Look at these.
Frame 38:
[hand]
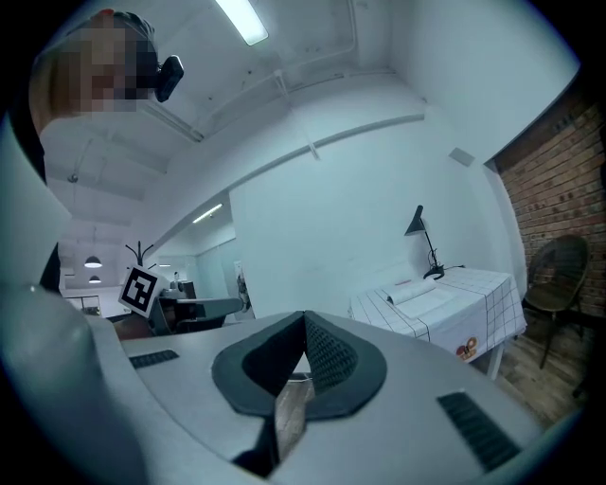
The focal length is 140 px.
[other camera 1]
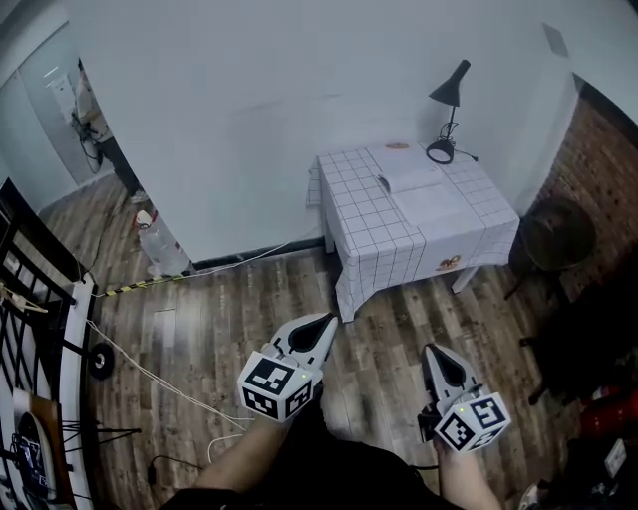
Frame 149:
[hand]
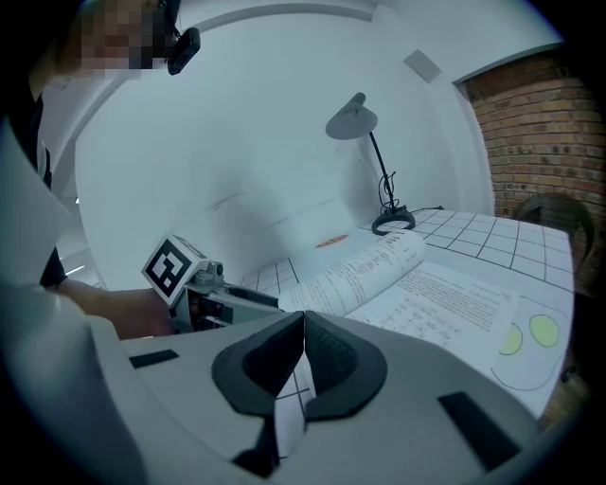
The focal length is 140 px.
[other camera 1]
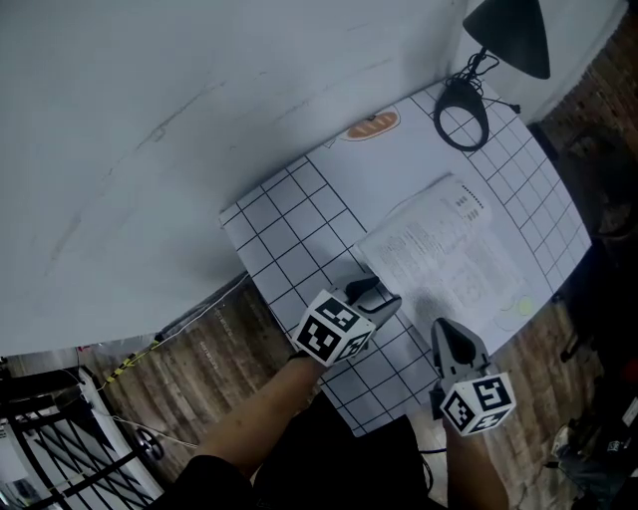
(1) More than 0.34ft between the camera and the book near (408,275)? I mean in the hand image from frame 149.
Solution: yes
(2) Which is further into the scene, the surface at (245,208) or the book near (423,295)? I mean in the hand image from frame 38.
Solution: surface at (245,208)
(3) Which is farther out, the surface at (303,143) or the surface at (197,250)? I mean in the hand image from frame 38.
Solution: surface at (197,250)
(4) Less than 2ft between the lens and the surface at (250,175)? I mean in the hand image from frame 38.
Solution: no
